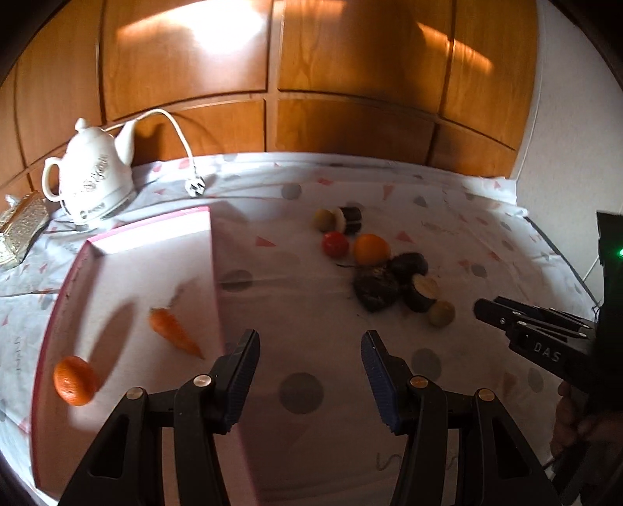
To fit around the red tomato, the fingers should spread 2.9 centimeters.
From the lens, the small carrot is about 15.4 centimeters away.
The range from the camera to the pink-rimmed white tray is 22.6 centimeters.
